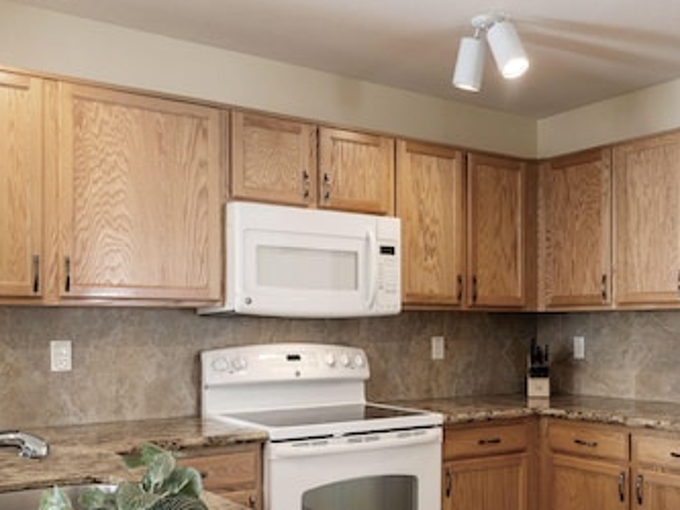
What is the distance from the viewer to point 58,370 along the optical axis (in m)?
3.10

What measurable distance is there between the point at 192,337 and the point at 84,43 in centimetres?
119

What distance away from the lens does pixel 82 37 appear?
3.18 m

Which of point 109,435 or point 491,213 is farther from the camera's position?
point 491,213

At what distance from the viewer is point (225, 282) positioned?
10.3 ft

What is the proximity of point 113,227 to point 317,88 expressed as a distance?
119 centimetres

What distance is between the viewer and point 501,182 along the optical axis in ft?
12.7

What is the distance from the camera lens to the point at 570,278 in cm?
373

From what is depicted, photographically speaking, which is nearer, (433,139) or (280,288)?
(280,288)

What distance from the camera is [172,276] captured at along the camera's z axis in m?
3.05

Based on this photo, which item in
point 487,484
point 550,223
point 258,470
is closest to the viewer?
point 258,470

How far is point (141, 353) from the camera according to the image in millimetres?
3259

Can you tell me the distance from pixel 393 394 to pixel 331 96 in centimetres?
144

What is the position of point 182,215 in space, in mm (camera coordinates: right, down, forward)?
(-578, -143, 3081)

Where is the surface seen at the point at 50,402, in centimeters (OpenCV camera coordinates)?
(-107, 56, 308)

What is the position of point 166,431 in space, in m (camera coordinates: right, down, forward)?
(-0.61, 0.63, 2.85)

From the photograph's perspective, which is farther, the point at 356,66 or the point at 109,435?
the point at 356,66

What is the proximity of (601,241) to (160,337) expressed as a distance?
201 centimetres

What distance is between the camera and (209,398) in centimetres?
329

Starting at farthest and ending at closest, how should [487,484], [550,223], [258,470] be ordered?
[550,223]
[487,484]
[258,470]

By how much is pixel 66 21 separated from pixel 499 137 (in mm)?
2125

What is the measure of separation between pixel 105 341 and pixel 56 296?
1.35 feet

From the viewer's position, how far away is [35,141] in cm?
286
